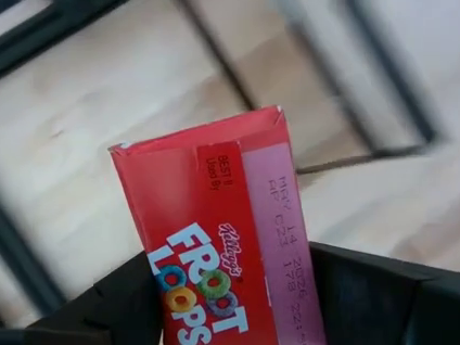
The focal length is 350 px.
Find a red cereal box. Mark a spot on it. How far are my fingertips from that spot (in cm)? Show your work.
Where the fingertips would meet: pixel (233, 260), depth: about 11.0 cm
Red cereal box: pixel (208, 178), depth: about 8.1 cm
Forward = object depth - fingertip depth = 8.1 - 11.0 = -2.9 cm
Right of the fingertips: about -0.8 cm
Down from the fingertips: about -2.4 cm
Total distance = sqrt(forward^2 + right^2 + down^2) = sqrt((-2.9)^2 + (-0.8)^2 + (-2.4)^2) = 3.8 cm
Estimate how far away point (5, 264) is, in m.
0.287
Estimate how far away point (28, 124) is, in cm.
30.5
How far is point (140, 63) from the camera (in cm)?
31.4
